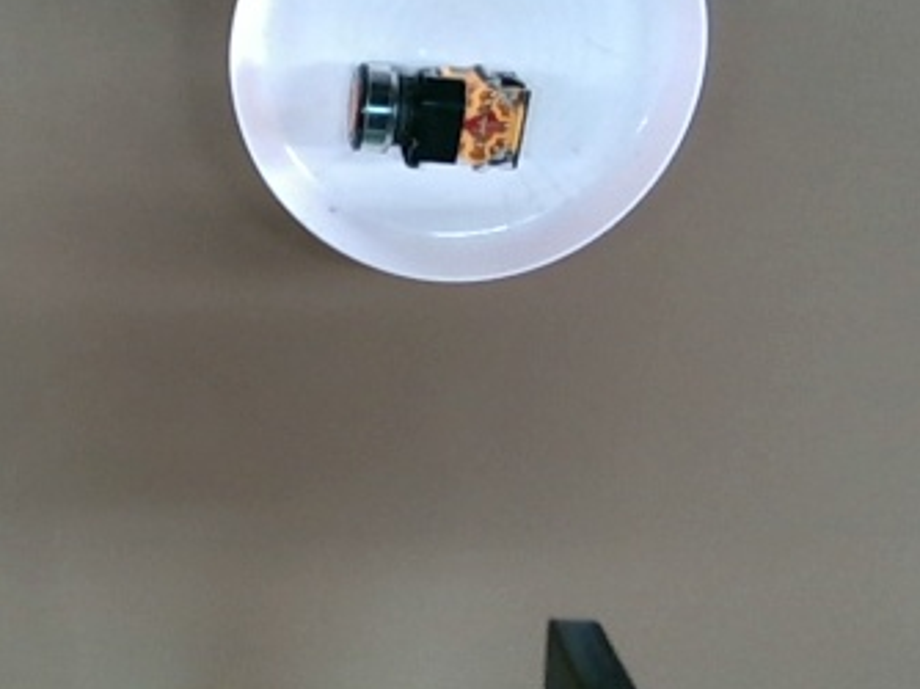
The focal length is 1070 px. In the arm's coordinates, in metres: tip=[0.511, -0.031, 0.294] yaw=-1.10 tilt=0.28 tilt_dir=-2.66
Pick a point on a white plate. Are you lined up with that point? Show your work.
White plate: at (469, 45)
Where the gripper would land: (274, 127)
Offset right in the picture ≈ 0.078 m
Offset up in the picture ≈ 0.031 m
Picture right, in the arm's axes = (cos(yaw), sin(yaw)) = (cos(-1.10), sin(-1.10)) = (0.454, -0.891)
Picture up, in the arm's axes = (-sin(yaw), cos(yaw)) = (0.891, 0.454)
Move = offset right * picture right + offset up * picture up = 0.078 * (0.454, -0.891) + 0.031 * (0.891, 0.454) = (0.063, -0.055) m
New position = tip + move = (0.511, -0.031) + (0.063, -0.055) = (0.574, -0.086) m
Length of the move = sqrt(0.063^2 + (-0.055)^2) = 0.084 m
Lined up (within 0.02 m)? 0.084 >= 0.02, so no
